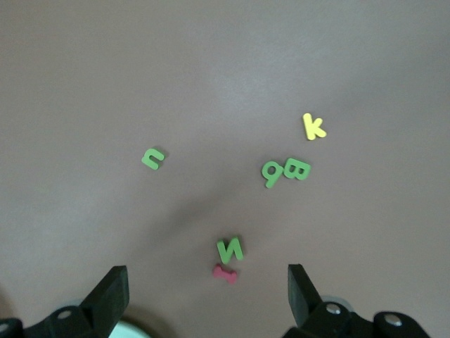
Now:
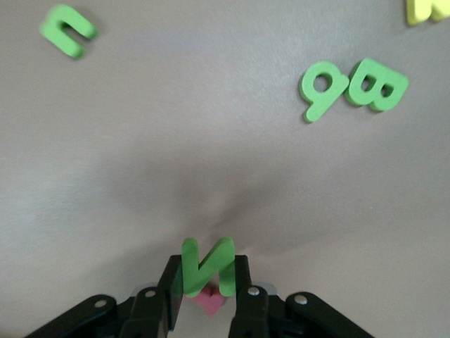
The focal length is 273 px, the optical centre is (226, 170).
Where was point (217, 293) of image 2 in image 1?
[233, 272]
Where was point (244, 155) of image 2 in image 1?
[239, 205]
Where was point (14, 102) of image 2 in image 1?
[127, 191]
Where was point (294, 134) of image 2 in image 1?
[261, 193]
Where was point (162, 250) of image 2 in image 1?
[204, 254]
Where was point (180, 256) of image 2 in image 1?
on the gripper
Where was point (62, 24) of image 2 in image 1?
[150, 156]
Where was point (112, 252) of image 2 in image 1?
[179, 258]
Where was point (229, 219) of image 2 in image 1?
[235, 236]
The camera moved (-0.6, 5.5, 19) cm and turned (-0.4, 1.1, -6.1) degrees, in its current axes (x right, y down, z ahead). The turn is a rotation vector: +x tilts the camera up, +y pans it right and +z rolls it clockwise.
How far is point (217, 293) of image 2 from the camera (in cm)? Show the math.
Match in image 1: (233, 272)
Lens distortion: small
With the camera's turn undone = (233, 272) rotated by (0.4, -1.1, 6.1) degrees = (217, 270)
Parallax in y = 270 - 293 = -23 px
Pixels from centre = 270 - 170 = 100 px
Depth = (focal length * move down - pixels from centre * move ahead) / parallax = (273 * 5.5 - 100 * 19) / (-23) = (1501.5 - 1900) / (-23) = -398.5 / (-23) = 17.3 cm
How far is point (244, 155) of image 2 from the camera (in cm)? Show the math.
Match in image 1: (239, 205)
Lens distortion: small
With the camera's turn undone = (239, 205) rotated by (0.4, -1.1, 6.1) degrees = (230, 204)
Parallax in y = 204 - 155 = 49 px
Pixels from centre = 204 - 170 = 34 px
Depth = (focal length * move down - pixels from centre * move ahead) / parallax = (273 * 5.5 - 34 * 19) / 49 = (1501.5 - 646) / 49 = 855.5 / 49 = 17.5 cm
